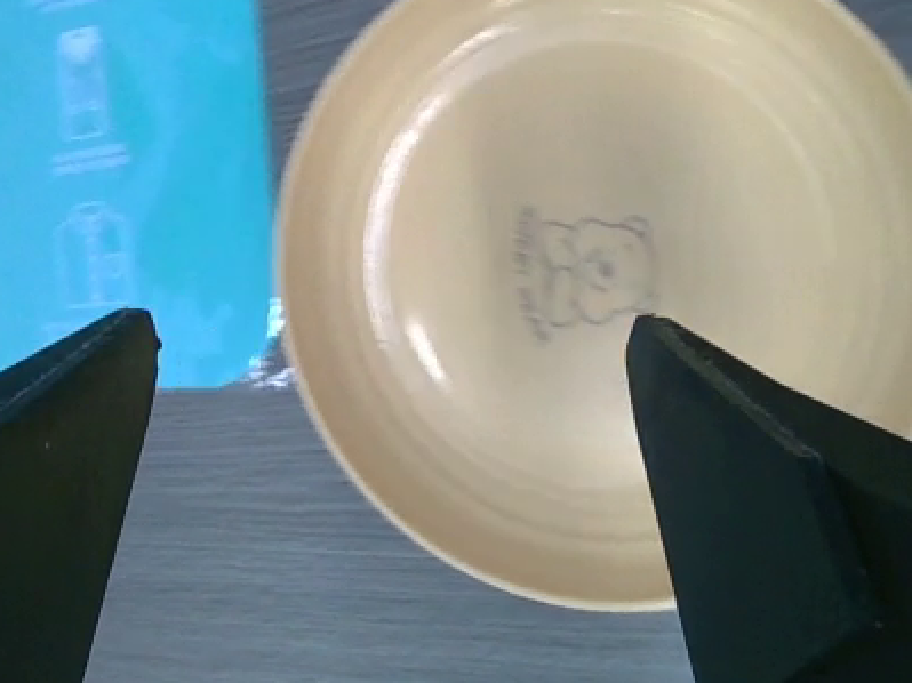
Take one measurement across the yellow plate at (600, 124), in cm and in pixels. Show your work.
True span ≈ 19.5 cm
Edges: (325, 438), (894, 64)
Apparent span = √((894 − 325)² + (438 − 64)²) = 681 px
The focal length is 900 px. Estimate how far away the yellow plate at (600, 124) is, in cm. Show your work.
Distance from the camera = focal length × true span ÷ apparent span = 900 × 19.5 ÷ 681 = 25.8 cm
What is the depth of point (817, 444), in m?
0.088
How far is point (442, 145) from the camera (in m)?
0.295
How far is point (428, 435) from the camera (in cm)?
29.4
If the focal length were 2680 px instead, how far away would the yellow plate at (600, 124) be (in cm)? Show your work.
Distance from the camera = focal length × true span ÷ apparent span = 2680 × 19.5 ÷ 681 = 76.7 cm
